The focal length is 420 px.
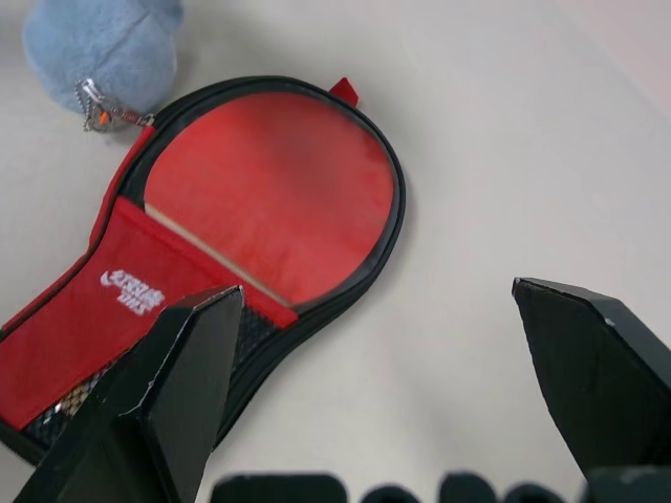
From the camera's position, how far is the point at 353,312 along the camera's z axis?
0.227 meters

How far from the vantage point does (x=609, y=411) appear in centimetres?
7.1

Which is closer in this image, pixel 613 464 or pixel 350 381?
pixel 613 464

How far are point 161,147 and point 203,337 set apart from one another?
17.4 centimetres

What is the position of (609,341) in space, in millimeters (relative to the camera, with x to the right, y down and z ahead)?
(46, 15, 67)

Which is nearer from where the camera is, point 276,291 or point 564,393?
point 564,393

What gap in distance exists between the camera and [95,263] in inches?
7.78

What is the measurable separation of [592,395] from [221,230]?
0.588 ft

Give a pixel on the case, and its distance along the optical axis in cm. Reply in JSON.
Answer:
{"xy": [127, 304], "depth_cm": 19.3}

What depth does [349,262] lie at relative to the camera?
0.222 metres

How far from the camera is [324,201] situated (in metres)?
0.233

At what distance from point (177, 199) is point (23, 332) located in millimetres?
91

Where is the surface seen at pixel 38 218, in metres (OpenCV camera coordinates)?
(-0.154, -0.018, 0.216)

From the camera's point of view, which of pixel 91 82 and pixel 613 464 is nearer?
pixel 613 464

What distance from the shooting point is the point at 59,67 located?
202 millimetres

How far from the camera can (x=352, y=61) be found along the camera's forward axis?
0.291m

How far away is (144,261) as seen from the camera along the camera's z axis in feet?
0.664

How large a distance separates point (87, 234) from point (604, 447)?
236mm
